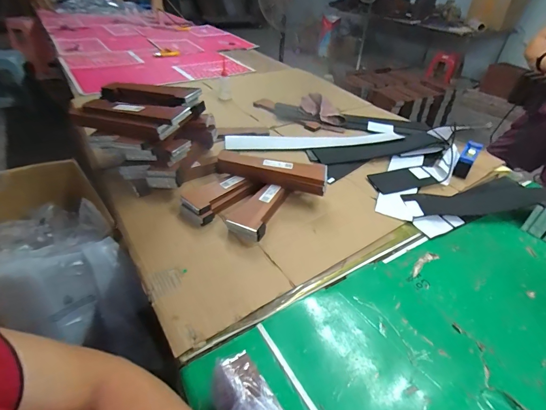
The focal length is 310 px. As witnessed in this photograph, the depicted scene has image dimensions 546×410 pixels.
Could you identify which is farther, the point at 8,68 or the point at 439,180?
the point at 8,68

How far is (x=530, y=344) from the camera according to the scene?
1.862ft

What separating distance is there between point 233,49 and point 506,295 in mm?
1985

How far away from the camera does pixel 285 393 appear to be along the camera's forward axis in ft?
1.603

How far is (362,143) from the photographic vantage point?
107.7 centimetres

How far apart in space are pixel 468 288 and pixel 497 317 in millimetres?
71

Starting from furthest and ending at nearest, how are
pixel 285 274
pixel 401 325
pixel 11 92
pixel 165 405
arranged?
1. pixel 11 92
2. pixel 285 274
3. pixel 401 325
4. pixel 165 405

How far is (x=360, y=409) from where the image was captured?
0.475 m

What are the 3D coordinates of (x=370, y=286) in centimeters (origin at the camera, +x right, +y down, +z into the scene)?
(20.7, 17.3, 65.8)

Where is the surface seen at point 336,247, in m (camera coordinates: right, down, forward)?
(0.150, 0.100, 0.739)

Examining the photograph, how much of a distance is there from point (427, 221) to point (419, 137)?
15.91 inches

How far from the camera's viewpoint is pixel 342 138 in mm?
1106

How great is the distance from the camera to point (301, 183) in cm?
80.4

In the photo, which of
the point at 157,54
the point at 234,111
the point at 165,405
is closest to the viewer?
the point at 165,405

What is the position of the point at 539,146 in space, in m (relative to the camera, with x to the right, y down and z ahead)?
(0.967, -0.212, 1.127)

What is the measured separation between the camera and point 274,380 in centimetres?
50.3

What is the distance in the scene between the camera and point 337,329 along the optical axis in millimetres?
576

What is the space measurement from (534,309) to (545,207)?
0.287 metres

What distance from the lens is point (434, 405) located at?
1.580ft

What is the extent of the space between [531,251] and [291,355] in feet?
2.150

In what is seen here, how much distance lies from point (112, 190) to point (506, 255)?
98.8 centimetres

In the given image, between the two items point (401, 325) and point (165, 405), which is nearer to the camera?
point (165, 405)

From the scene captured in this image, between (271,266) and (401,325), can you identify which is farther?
(271,266)
